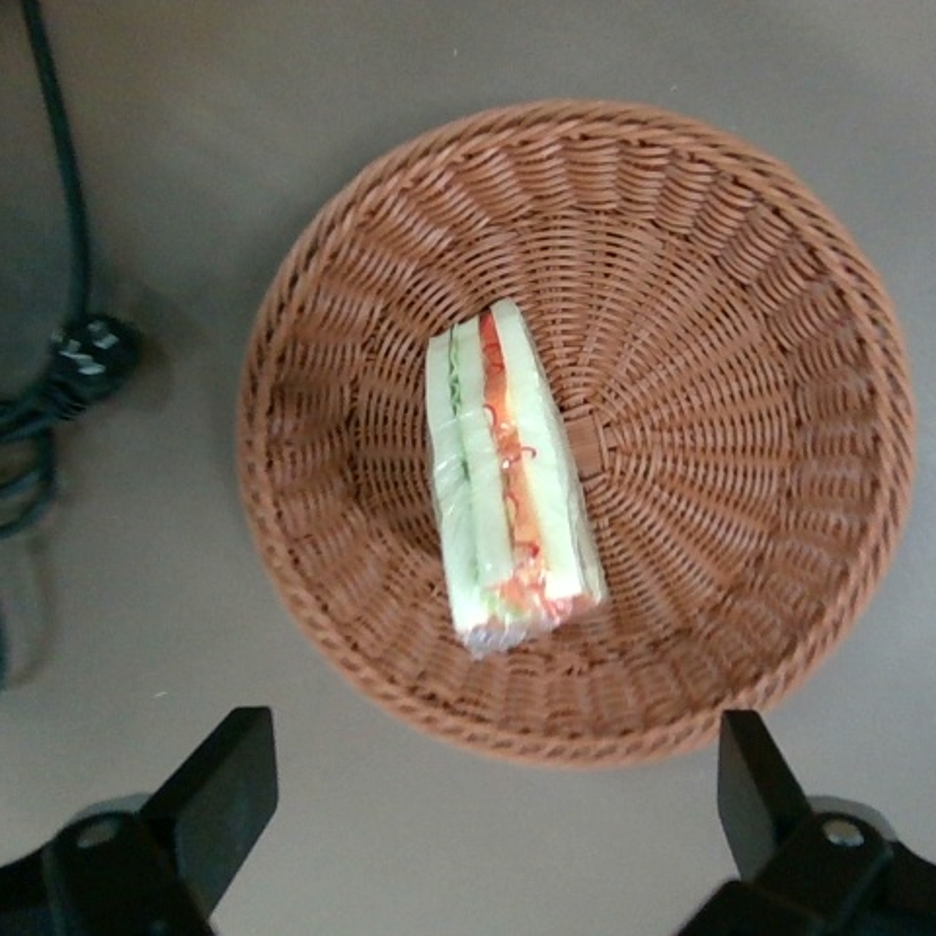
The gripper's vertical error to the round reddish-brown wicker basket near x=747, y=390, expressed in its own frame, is 6.0 centimetres up.
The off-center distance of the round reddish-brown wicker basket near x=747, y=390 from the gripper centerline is 10.2 centimetres to the right.
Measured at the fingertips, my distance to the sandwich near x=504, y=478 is 13.1 centimetres.
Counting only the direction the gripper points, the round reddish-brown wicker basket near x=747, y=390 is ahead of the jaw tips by 20.4 centimetres.
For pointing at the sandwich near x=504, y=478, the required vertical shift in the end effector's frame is up.
